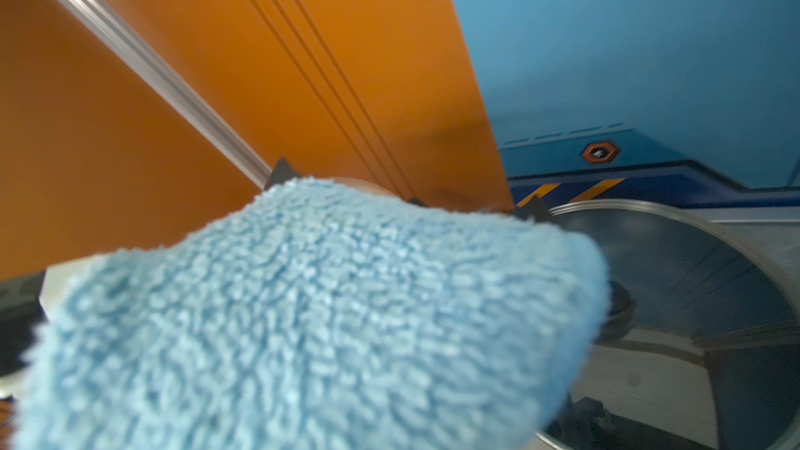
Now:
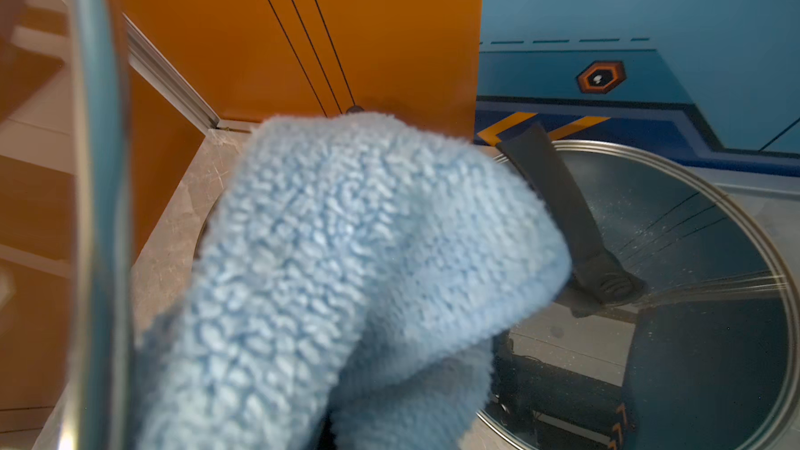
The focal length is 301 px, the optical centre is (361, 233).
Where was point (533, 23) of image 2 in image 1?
[530, 128]
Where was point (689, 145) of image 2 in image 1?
[713, 190]
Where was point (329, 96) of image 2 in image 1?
[393, 190]
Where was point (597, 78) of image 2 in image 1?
[597, 153]
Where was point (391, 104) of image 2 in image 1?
[442, 191]
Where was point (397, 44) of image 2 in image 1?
[439, 153]
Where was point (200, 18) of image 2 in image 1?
[309, 157]
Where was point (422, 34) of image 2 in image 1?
[454, 145]
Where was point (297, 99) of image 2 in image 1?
hidden
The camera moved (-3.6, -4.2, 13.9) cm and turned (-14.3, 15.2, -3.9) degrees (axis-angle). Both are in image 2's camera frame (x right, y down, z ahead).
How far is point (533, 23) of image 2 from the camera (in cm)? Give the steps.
Same point in image 1: (530, 128)
Lens distortion: small, but non-square pixels can throw off triangulation
Depth by eye ≈ 32.4 cm
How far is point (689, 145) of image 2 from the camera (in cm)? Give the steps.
Same point in image 1: (713, 190)
Lens distortion: small
Corrected for the turn = (713, 190) rotated by (14.3, -15.2, 3.9) degrees = (582, 146)
Parallax in x = 582 − 689 = -107 px
Pixels from centre = 582 − 361 = 221 px
Depth = (focal length × move right − pixels from centre × move ahead) ÷ parallax = (301 × (-3.6) − 221 × 13.9) ÷ (-107) = (-1083.6 − 3071.9) ÷ (-107) = -4155.5 ÷ (-107) = 38.8 cm
